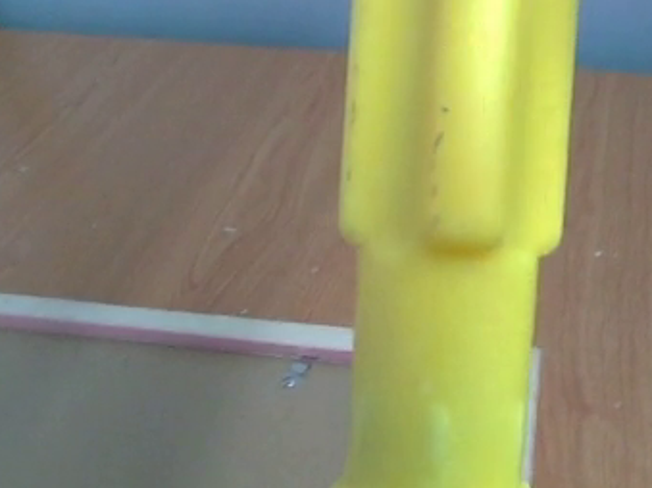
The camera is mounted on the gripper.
<question>Looking at this photo, what's the depth of the point at (x=566, y=412) in mm?</question>
<answer>about 336 mm</answer>
<question>is the point at (x=358, y=177) closer than 40 mm to the camera</question>
<answer>no</answer>
<question>What is the distance between the camera and the point at (x=99, y=227) in mm?</question>
<answer>about 492 mm</answer>
<question>How far into the scene is the point at (x=193, y=50), counting from the camera in mm?</question>
<answer>about 682 mm</answer>
<question>Please determine whether the point at (x=601, y=58) is closer to the camera than the point at (x=97, y=371).</question>
<answer>no</answer>
<question>How far do you reckon the point at (x=622, y=362) is from the point at (x=97, y=371) in mm?</question>
<answer>about 263 mm</answer>
<question>Estimate how far from the lens the point at (x=622, y=362) is. (Unit: mm)</question>
<answer>about 354 mm</answer>
